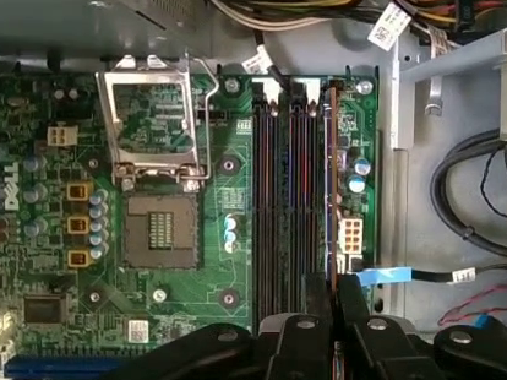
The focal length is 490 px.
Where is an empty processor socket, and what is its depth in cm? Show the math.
Pixel: (157, 231)
Opposite edges: (124, 231), (196, 231)
Span in the image = 196 - 124 = 72 px
Real span ~ 4.0 cm
Distance from the camera = focal length * real span / span in the image = 490 * 4.0 / 72 = 27.2 cm
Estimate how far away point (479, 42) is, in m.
0.144
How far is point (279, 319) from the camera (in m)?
0.124
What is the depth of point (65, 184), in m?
0.267
